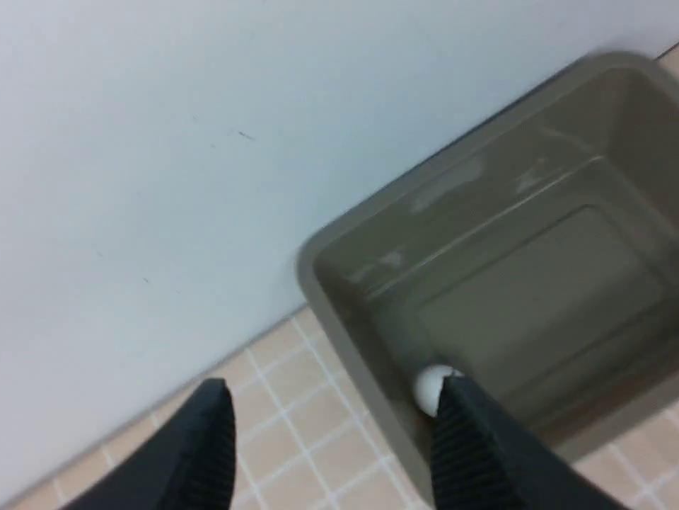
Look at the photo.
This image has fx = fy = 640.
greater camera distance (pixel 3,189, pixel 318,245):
pixel 318,245
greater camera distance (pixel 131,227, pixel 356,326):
pixel 356,326
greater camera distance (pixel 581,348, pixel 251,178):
pixel 581,348
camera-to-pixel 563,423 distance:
45.1cm
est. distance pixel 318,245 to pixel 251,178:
10.8cm
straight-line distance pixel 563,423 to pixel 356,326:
15.9cm
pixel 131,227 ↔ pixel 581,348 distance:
34.2cm
